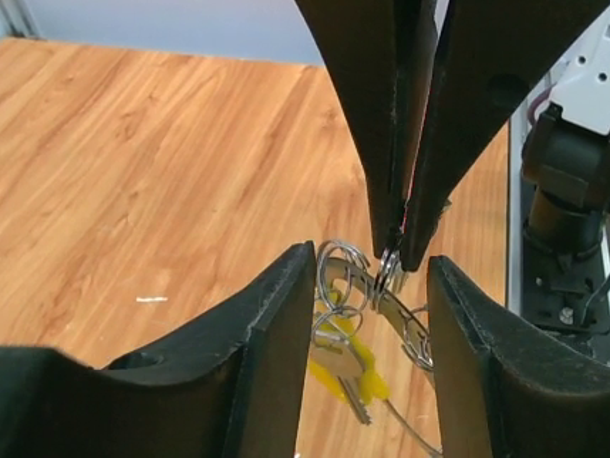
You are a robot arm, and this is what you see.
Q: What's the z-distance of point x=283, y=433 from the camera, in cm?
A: Roughly 11.0 cm.
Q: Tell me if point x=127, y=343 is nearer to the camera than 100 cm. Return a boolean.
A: True
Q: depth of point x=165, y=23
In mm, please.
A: The depth is 802 mm.
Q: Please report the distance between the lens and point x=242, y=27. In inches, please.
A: Depth: 30.4 in.
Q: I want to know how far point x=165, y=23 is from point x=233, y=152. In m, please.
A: ~0.311 m
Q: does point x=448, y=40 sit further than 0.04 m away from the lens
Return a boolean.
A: True
